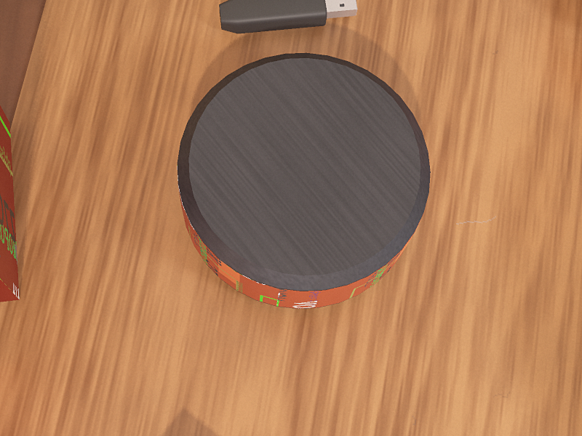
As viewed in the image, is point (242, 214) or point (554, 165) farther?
point (554, 165)

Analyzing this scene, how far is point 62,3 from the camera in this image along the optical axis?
0.385 m

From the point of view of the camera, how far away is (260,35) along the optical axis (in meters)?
0.385

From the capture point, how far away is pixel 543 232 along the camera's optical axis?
367 millimetres

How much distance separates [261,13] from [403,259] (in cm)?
10.6

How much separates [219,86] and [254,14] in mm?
48

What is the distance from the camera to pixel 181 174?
33.2 cm

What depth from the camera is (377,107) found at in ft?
1.117

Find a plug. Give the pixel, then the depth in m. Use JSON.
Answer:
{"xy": [281, 14], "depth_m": 0.377}

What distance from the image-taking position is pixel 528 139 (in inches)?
14.88

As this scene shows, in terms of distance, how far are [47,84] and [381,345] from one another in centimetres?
15.6

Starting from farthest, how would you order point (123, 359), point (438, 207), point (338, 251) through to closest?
point (438, 207) → point (123, 359) → point (338, 251)

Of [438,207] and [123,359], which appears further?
[438,207]

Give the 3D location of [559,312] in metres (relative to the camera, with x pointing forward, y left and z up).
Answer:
(0.358, -0.095, -0.034)

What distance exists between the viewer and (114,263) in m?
0.355

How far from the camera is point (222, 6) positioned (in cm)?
37.8

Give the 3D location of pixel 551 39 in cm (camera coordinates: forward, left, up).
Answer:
(39.1, -10.1, 6.9)

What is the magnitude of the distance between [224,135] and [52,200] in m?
0.072
